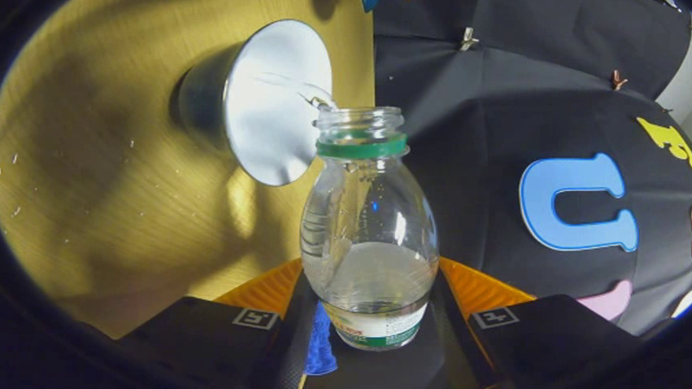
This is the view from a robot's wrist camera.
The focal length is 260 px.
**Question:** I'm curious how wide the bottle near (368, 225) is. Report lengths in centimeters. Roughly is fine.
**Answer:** 5 centimeters

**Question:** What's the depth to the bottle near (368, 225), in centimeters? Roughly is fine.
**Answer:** 9 centimeters

